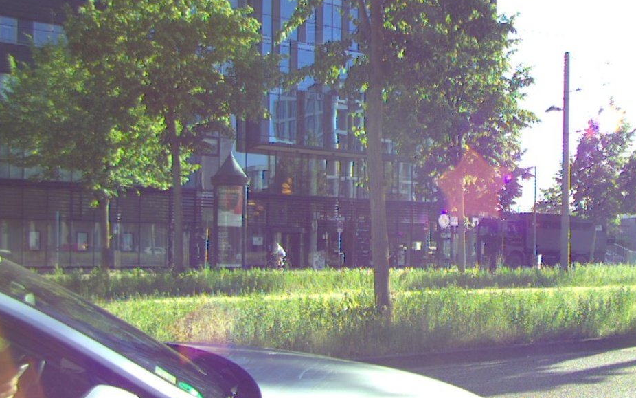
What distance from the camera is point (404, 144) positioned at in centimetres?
2230

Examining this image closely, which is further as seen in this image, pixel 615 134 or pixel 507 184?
pixel 615 134

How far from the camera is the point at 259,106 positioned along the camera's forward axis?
857 inches

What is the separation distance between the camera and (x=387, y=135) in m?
22.5

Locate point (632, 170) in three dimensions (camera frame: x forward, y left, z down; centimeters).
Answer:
(2686, -1286, -114)

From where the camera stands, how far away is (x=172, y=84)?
742 inches

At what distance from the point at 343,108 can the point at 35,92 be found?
2392 centimetres

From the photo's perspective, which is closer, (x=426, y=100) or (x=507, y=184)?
(x=426, y=100)

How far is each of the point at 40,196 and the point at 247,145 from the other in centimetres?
1408

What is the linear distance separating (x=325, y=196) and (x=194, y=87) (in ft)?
97.6

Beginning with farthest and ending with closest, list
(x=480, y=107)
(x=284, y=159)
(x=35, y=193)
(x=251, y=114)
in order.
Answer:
(x=284, y=159) → (x=35, y=193) → (x=480, y=107) → (x=251, y=114)

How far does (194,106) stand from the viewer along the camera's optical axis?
1953 centimetres

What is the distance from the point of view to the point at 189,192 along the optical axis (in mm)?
45202

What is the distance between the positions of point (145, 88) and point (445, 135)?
10.0 meters

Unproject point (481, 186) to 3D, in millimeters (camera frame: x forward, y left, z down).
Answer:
(40728, -10015, -750)

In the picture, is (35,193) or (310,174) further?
(310,174)

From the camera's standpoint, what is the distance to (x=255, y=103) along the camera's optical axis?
68.0 feet

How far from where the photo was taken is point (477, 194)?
39.0m

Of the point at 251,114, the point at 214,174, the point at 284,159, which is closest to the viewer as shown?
the point at 251,114

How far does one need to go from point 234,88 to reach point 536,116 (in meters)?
10.7

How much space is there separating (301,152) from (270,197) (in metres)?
5.36

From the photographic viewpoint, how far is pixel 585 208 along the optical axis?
146ft

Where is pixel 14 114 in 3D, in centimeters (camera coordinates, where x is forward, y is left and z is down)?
(2966, 1260, -334)
